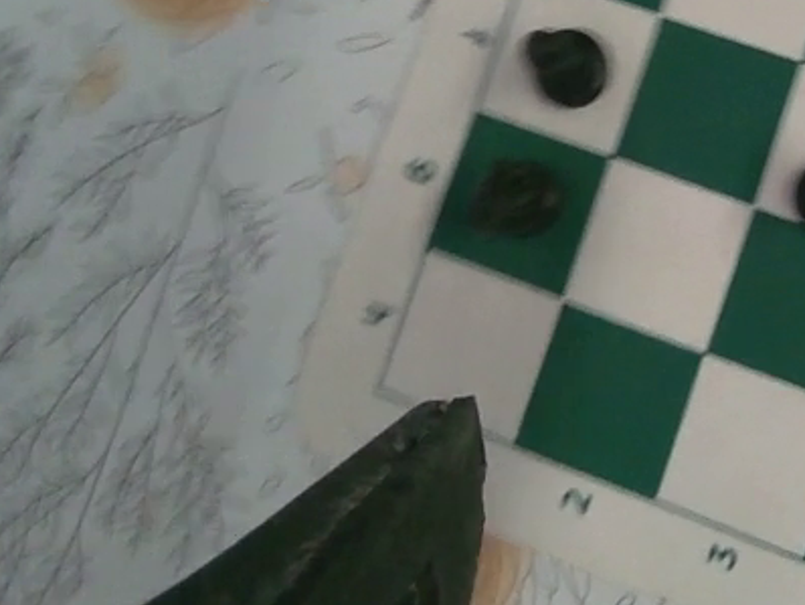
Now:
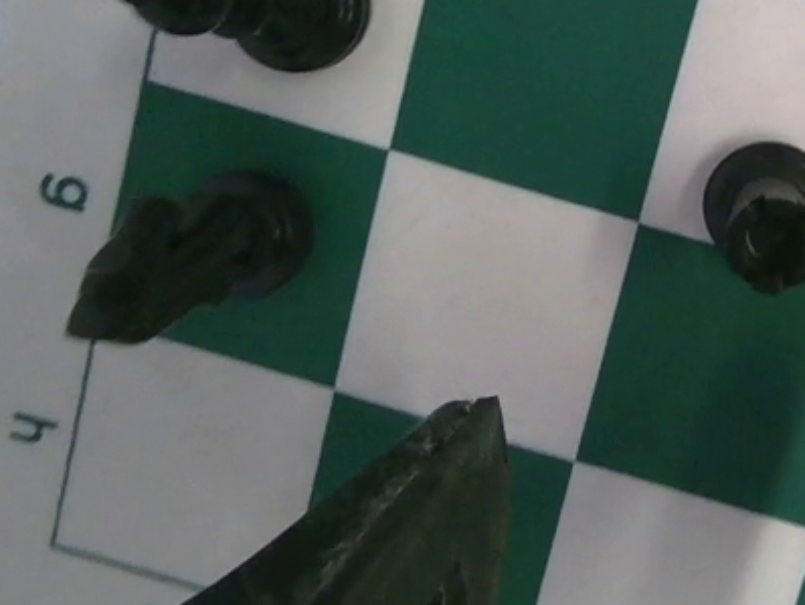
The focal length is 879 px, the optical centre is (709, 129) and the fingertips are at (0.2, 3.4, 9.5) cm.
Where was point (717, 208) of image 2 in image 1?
[800, 199]
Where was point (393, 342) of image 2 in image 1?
[601, 272]
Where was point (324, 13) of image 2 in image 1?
[587, 77]
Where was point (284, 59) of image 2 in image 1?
[560, 101]
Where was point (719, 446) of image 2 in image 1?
[793, 348]
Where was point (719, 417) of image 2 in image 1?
[793, 330]
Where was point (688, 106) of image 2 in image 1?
[786, 139]
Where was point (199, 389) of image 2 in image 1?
[483, 293]
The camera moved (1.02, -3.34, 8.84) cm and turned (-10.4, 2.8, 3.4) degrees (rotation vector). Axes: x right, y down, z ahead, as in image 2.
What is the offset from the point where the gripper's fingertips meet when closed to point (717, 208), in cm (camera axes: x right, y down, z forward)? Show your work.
Same point in image 1: (800, 199)
Lens distortion: small
Corrected for the turn = (800, 199) rotated by (10.4, -2.8, -3.4) degrees = (756, 35)
Disparity in y = 35 - 208 = -173 px
Pixels from centre = 35 - 129 = -94 px
Depth = (focal length × move down - pixels from centre × move ahead) / disparity = (879 × (-3.34) - (-94) × 8.84) / (-173) = (-2935.86 - (-830.96)) / (-173) = -2104.9 / (-173) = 12.2 cm
Right of the camera = (x - centre x) × depth / focal length = (717 - 709) × 12.2 / 879 = 0.1 cm
Down from the camera = (y - centre y) × depth / focal length = (208 - 129) × 12.2 / 879 = 1.1 cm
From the fingertips = (right, down, depth) - fingertips = (0.1, 1.1, 12.2) - (0.2, 3.4, 9.5) = (-0.1, -2.3, 2.7) cm
If I closed now, would that point be between the fingertips? no
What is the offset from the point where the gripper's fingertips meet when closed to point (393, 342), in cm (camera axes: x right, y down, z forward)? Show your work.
Same point in image 1: (601, 272)
Lens distortion: small
Corrected for the turn = (601, 272) rotated by (10.4, -2.8, -3.4) degrees = (563, 119)
Disparity in y = 119 - 342 = -223 px
Pixels from centre = 119 - 129 = -10 px
Depth = (focal length × move down - pixels from centre × move ahead) / disparity = (879 × (-3.34) - (-10) × 8.84) / (-223) = (-2935.86 - (-88.4)) / (-223) = -2847.46 / (-223) = 12.8 cm
Right of the camera = (x - centre x) × depth / focal length = (393 - 709) × 12.8 / 879 = -4.6 cm
Down from the camera = (y - centre y) × depth / focal length = (342 - 129) × 12.8 / 879 = 3.1 cm
From the fingertips = (right, down, depth) - fingertips = (-4.6, 3.1, 12.8) - (0.2, 3.4, 9.5) = (-4.8, -0.3, 3.3) cm
If I closed now, would that point be between the fingertips? no
